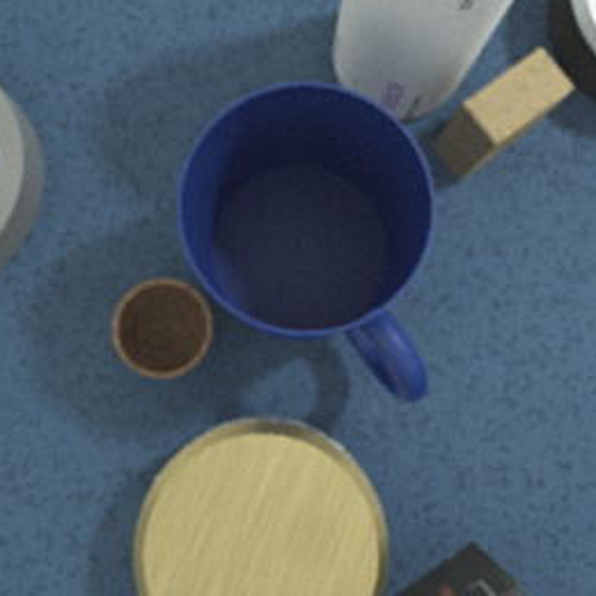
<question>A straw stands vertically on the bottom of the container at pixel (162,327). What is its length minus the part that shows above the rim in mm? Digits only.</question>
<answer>25</answer>
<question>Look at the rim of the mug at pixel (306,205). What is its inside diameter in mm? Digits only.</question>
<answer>70</answer>
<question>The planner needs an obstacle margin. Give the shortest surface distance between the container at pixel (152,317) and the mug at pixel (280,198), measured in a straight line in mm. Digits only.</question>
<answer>5</answer>
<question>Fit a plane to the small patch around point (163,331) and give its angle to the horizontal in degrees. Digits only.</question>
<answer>0</answer>
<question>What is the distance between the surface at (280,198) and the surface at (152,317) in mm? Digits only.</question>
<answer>68</answer>
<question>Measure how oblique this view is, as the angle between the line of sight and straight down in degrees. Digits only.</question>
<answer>5</answer>
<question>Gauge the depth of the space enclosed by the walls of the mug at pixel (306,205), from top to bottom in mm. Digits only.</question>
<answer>84</answer>
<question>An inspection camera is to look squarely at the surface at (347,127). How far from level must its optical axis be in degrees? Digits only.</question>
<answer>1</answer>
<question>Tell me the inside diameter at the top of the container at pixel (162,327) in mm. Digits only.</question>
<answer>31</answer>
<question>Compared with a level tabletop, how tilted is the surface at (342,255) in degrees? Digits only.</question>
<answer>0</answer>
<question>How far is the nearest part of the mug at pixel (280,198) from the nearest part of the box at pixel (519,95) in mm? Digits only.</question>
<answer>33</answer>
